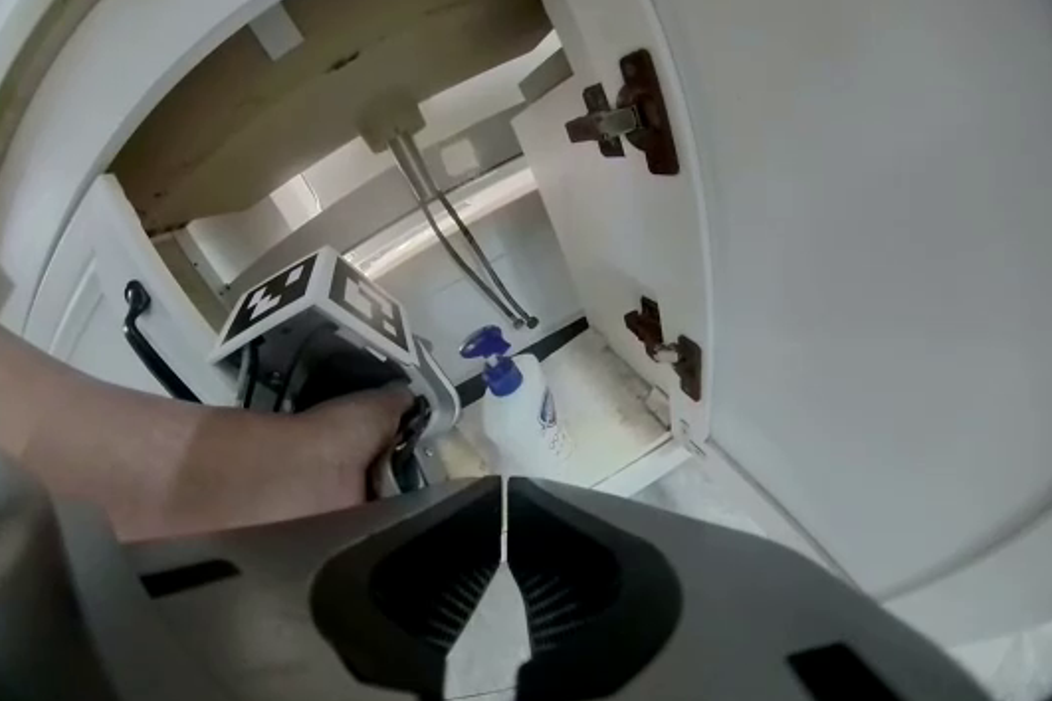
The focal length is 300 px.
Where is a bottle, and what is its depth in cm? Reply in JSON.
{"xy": [533, 442], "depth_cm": 25.0}
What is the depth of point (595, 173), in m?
0.22
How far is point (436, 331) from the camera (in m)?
0.67
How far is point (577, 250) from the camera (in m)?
0.36
